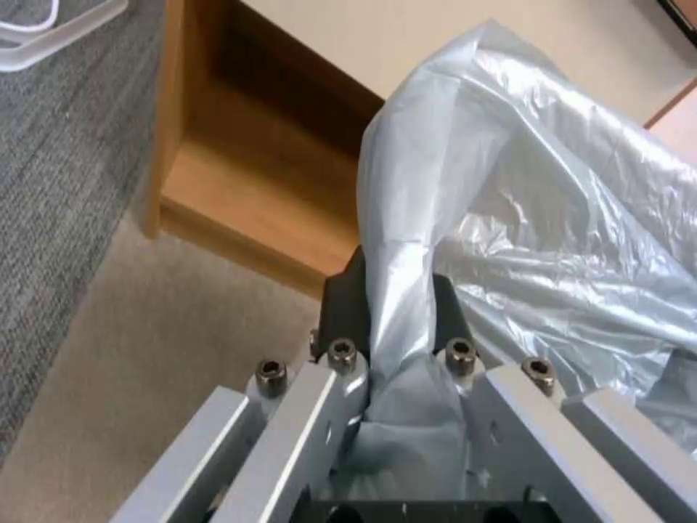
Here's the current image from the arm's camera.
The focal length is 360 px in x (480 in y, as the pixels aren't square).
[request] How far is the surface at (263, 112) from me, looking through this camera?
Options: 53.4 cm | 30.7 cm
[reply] 53.4 cm
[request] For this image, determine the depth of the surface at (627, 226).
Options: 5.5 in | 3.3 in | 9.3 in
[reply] 5.5 in
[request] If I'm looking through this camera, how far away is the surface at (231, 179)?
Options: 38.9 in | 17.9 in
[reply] 17.9 in
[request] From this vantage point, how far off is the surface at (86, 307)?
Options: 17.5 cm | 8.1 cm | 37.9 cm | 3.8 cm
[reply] 37.9 cm
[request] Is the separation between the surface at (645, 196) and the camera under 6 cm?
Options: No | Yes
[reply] No
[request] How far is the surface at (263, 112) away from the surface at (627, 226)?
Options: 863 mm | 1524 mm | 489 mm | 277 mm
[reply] 489 mm
